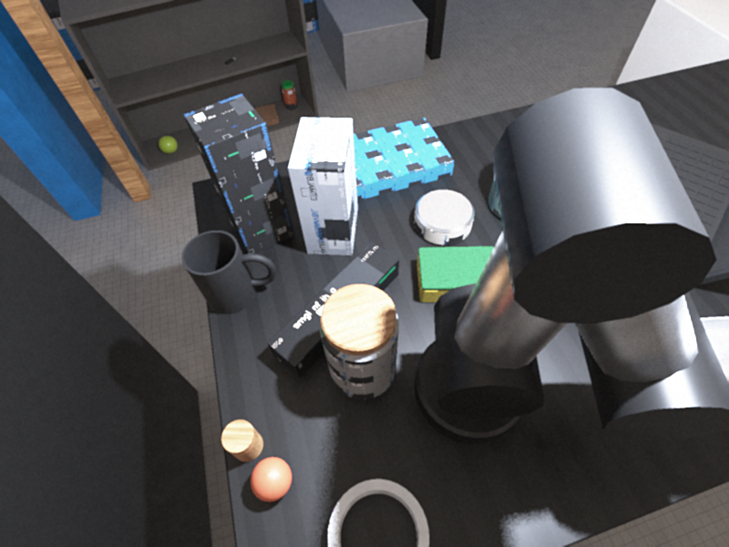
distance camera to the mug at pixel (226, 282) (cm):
52
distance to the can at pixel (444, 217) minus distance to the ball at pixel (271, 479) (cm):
19
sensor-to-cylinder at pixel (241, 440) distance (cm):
44
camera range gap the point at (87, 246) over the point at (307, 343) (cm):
120
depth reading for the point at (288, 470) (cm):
44
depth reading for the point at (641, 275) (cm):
22
